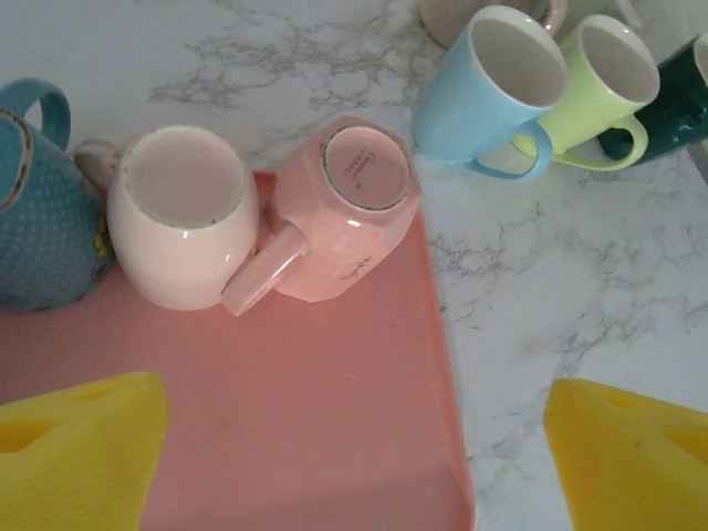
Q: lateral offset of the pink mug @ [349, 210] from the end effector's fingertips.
0.5 centimetres left
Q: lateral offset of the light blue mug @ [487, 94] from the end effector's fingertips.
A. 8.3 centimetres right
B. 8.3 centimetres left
A
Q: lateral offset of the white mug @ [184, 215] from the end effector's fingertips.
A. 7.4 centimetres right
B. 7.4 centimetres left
B
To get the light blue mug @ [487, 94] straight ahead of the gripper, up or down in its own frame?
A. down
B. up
B
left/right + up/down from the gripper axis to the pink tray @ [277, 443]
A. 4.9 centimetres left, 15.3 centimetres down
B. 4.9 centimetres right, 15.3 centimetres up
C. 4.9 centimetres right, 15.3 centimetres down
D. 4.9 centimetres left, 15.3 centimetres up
A
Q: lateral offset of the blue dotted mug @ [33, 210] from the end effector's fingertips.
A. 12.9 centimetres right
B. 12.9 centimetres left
B
